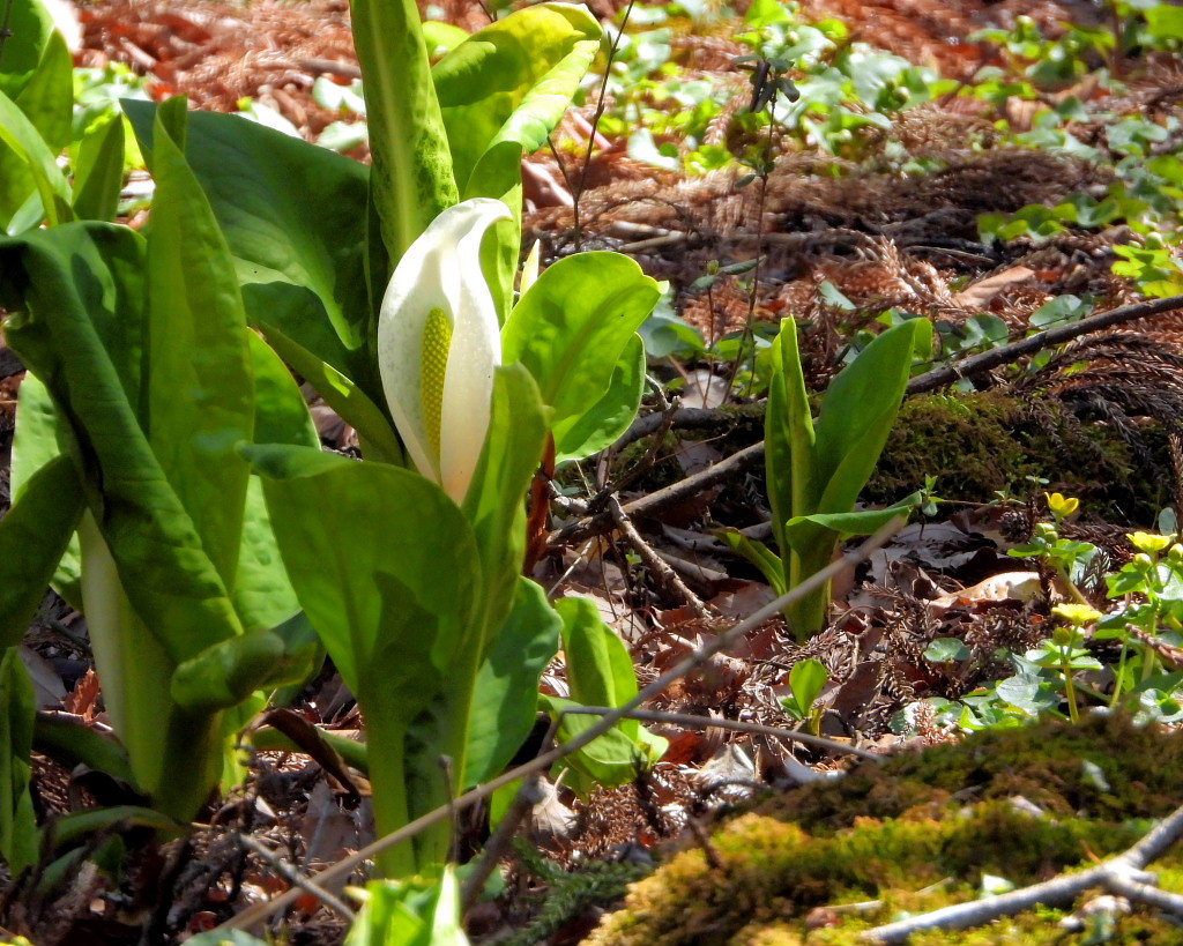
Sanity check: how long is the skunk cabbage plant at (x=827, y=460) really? 6.6 inches
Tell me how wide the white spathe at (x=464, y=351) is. 2.0 inches
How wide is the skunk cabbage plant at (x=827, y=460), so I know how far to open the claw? 3.4 inches
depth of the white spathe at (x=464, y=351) 30.4 inches
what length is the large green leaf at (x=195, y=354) 7.7 inches
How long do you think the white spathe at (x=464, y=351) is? 4.5 inches
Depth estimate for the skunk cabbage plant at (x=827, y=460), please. 40.5 inches
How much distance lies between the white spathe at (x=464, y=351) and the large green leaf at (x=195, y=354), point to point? 4.3 inches
